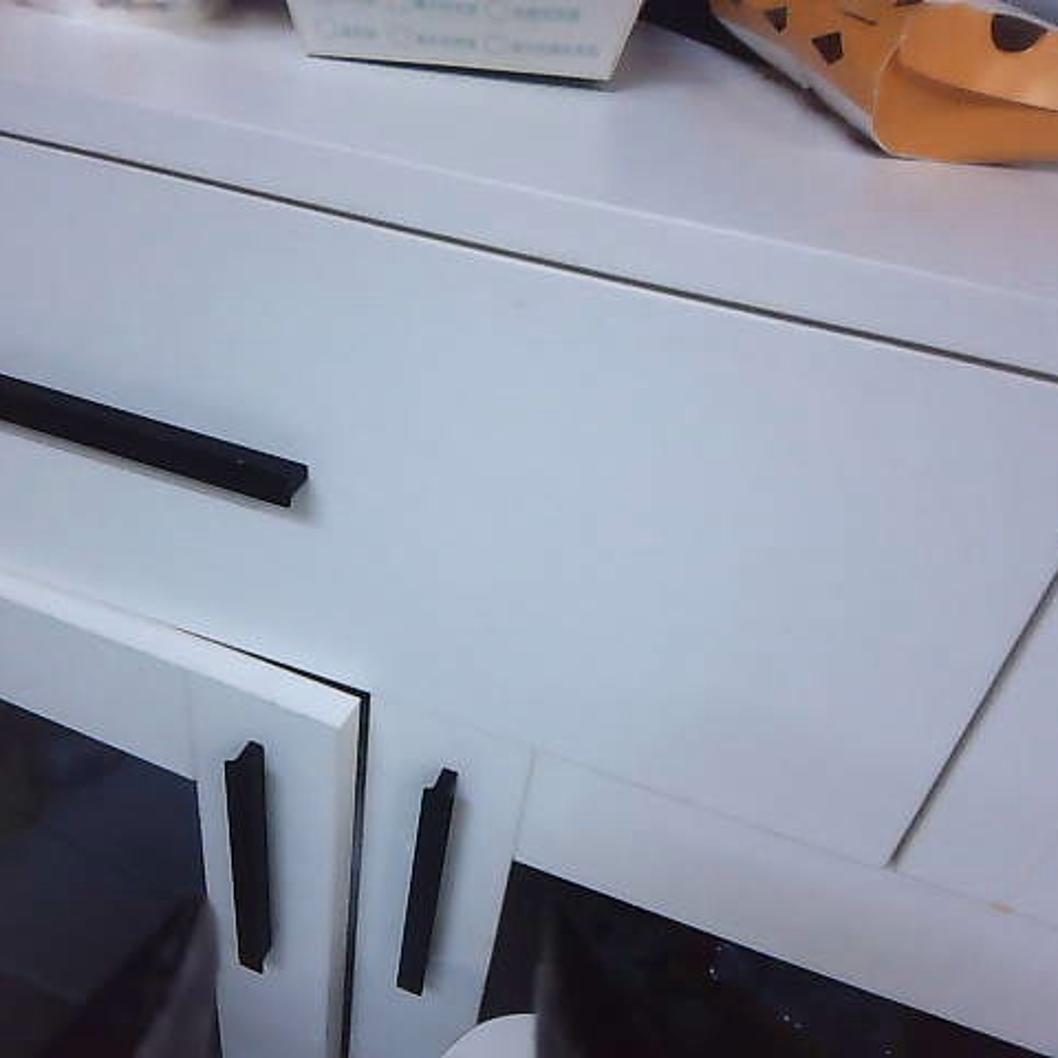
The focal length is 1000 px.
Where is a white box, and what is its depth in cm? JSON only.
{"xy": [457, 34], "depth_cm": 33.6}
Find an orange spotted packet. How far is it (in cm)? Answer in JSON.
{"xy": [942, 80], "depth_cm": 30.0}
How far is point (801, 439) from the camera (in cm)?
27.7
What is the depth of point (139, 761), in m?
0.487
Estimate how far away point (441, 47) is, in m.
0.340
